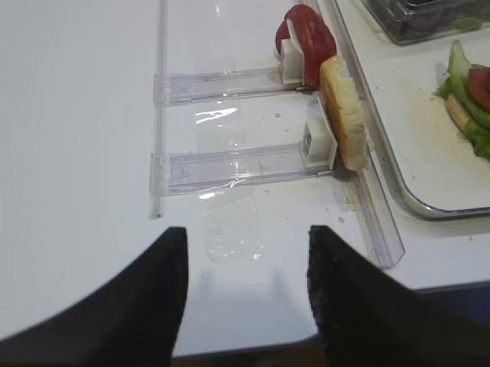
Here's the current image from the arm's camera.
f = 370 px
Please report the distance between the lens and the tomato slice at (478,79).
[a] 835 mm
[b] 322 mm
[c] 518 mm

[b]

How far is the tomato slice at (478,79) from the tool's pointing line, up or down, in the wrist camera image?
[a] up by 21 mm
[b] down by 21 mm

[a]

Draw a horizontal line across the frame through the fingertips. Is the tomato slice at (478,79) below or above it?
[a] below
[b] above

[b]

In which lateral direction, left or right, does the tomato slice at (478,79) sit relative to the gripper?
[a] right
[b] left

[a]

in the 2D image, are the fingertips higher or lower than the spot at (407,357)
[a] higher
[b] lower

[a]

